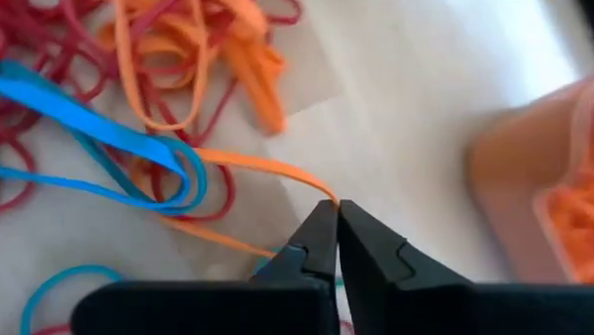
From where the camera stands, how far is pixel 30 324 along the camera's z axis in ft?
0.349

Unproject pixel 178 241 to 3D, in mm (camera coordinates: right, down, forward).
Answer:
(-45, 28, 123)

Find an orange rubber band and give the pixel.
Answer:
(274, 167)

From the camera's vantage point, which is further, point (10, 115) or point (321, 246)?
point (10, 115)

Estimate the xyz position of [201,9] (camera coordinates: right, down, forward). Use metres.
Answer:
(-0.036, -0.059, 0.120)

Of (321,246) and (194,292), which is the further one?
(321,246)

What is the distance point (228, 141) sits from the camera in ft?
0.438

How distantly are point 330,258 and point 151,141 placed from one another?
2.89 inches

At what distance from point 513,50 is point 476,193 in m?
0.098

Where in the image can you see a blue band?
(105,138)

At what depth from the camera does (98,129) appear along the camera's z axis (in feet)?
0.330

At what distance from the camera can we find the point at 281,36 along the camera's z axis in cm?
14.7

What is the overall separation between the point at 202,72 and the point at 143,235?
65 mm

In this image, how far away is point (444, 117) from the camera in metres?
0.170

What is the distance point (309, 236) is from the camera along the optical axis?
0.255 feet

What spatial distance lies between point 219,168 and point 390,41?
11.0cm

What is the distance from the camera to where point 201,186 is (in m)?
0.118

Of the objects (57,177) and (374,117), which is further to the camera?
(374,117)

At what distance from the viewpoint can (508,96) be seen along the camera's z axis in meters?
0.187
